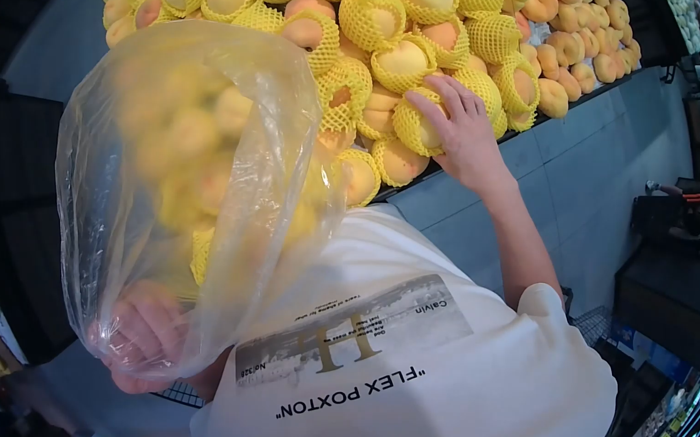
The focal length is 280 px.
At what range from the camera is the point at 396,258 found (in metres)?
0.299

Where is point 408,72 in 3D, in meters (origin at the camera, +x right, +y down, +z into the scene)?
(0.076, -0.186, 0.321)

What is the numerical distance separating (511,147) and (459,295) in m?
1.515

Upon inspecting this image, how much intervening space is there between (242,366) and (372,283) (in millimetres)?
140

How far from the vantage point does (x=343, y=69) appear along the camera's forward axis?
31.9 centimetres

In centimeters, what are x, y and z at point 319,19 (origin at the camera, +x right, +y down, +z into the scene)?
(-3.3, -22.9, 26.5)

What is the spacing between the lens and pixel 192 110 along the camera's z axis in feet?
1.232

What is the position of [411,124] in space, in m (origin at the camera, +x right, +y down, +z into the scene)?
(0.079, -0.120, 0.343)

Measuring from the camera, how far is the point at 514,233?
31.8 centimetres

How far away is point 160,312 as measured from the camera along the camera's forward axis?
0.148 m

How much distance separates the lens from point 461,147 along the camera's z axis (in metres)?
0.319

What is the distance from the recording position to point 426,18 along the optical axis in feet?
1.018

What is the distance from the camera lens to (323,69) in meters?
0.309

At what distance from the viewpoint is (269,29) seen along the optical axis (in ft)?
0.964

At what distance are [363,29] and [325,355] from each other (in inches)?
13.87

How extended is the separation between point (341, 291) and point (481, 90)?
32.1 centimetres
